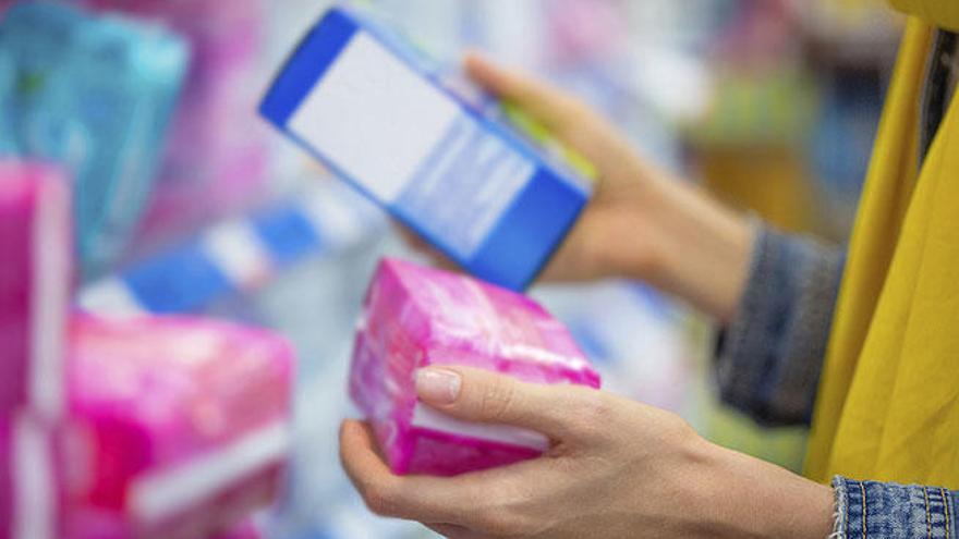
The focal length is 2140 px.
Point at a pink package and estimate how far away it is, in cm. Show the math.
Position in the image: (452, 338)
Endpoints: (354, 359), (598, 375)
Size in pixels = √((598 − 354)² + (375 − 359)²) = 245 px
Actual size ≈ 10.5 cm
Depth = focal length × actual size ÷ size in pixels = 2140 × 10.5 ÷ 245 = 91.7 cm
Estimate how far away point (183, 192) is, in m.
1.22
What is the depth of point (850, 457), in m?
0.98
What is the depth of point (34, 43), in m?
1.06
